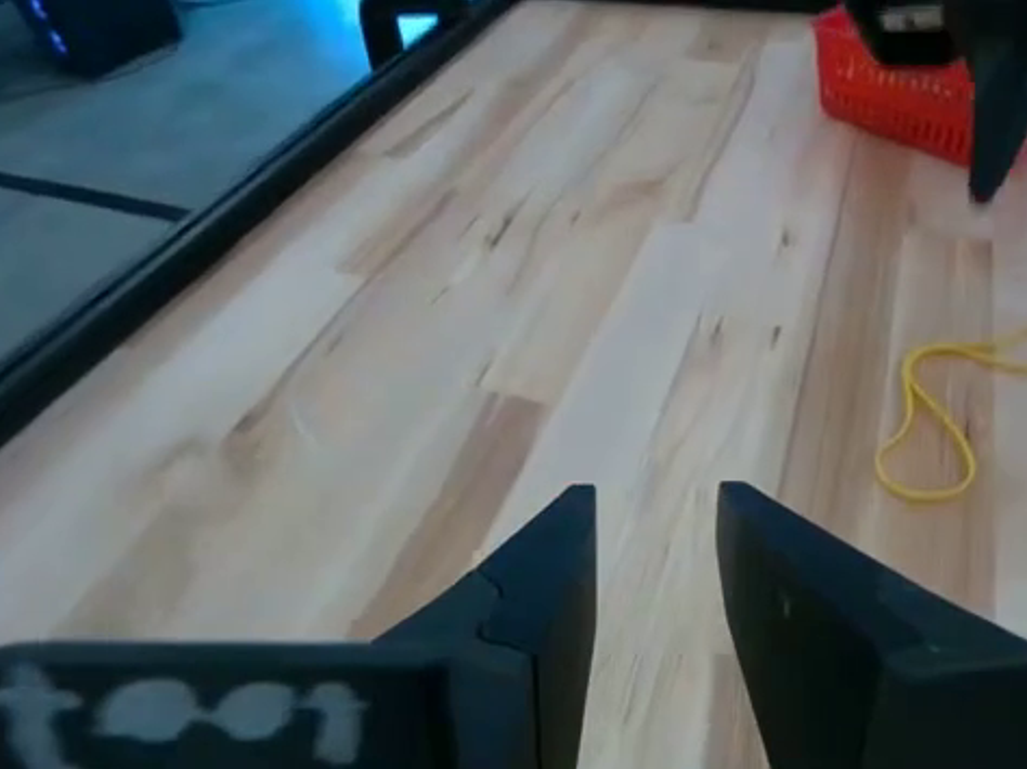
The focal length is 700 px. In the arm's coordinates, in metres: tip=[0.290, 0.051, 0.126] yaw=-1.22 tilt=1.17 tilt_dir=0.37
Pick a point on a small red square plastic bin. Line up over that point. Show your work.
Small red square plastic bin: pixel (908, 105)
Going straight down, the gripper lands: below the picture
Error right in the picture: about 0.168 m
Error up in the picture: about 0.353 m
Picture right, in the arm's axes = (cos(yaw), sin(yaw)) = (cos(-1.22), sin(-1.22)) = (0.344, -0.939)
Picture up, in the arm's axes = (-sin(yaw), cos(yaw)) = (0.939, 0.344)
Move = error right * picture right + error up * picture up = 0.168 * (0.344, -0.939) + 0.353 * (0.939, 0.344) = (0.389, -0.036) m
Target = tip + move = (0.290, 0.051) + (0.389, -0.036) = (0.679, 0.015) m
Length of the move = sqrt(0.389^2 + (-0.036)^2) = 0.391 m
Already lined up (within 0.02 m)? 0.391 >= 0.02, so no
